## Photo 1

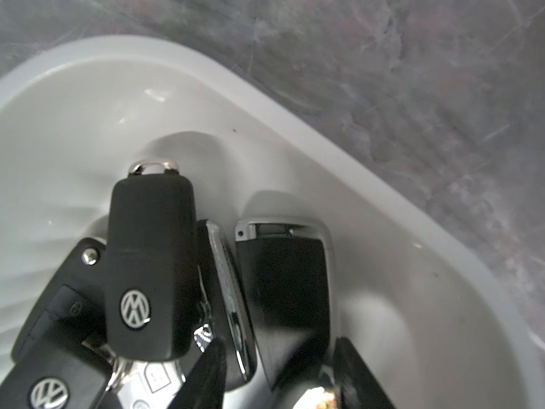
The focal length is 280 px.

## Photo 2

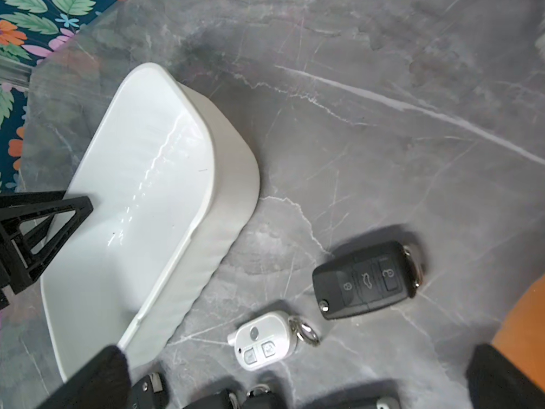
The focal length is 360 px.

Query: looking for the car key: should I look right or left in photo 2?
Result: Right.
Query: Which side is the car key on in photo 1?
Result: Left.
